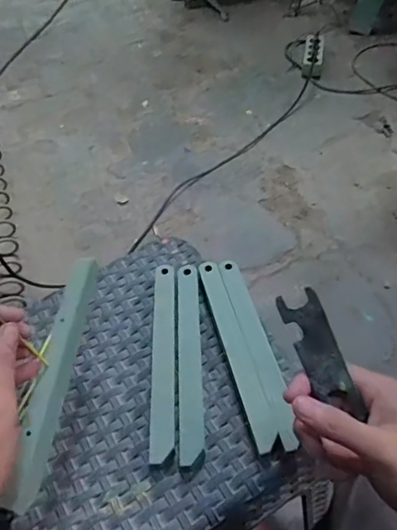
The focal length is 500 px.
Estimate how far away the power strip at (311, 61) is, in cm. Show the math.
Endpoints: (319, 34), (314, 78)
Physical span ≈ 14.1 cm
Apparent span = √((319 - 314)² + (78 - 34)²) = 44 px
Depth = focal length · physical span / apparent span = 500 · 14.1 / 44 = 160.2 cm
